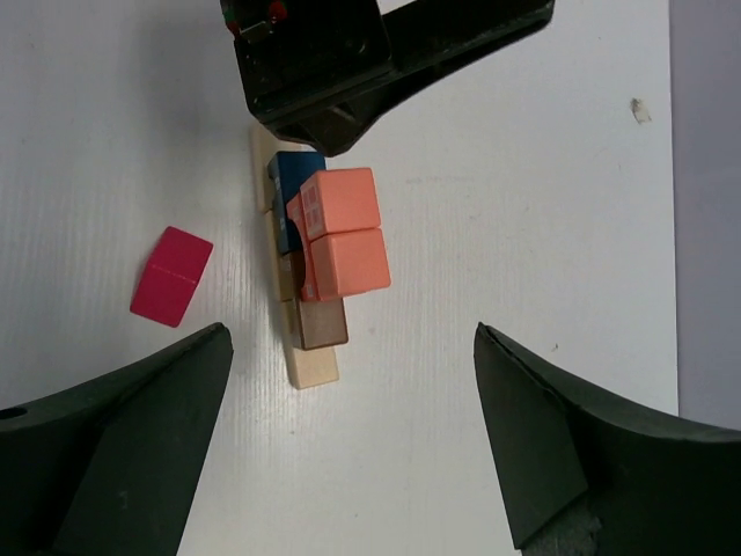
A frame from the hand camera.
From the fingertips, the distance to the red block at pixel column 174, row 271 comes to 15.1 cm.
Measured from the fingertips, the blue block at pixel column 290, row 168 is 15.4 cm away.
